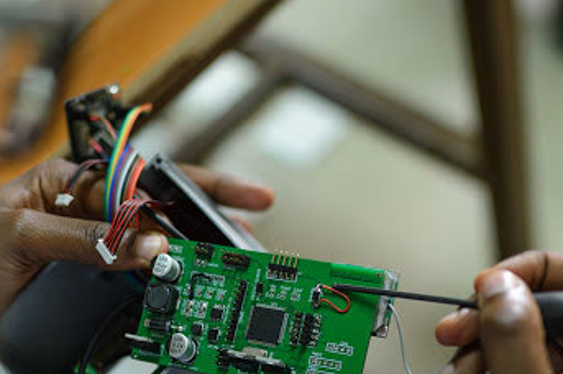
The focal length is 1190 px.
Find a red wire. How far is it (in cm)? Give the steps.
Location: (125, 220)
Opposite edges: (105, 245), (143, 200)
Span in pixels = sqrt((143 - 105)^2 + (245 - 200)^2) = 59 px
Actual span: about 2.1 cm
Depth = focal length * actual span / span in pixels = 1190 * 2.1 / 59 = 42.4 cm
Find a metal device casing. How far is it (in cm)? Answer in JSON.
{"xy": [76, 320], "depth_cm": 48.3}
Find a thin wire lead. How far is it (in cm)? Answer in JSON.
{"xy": [411, 373], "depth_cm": 46.0}
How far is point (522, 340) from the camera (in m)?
0.38
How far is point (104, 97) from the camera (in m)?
0.48
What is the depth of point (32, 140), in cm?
49.4
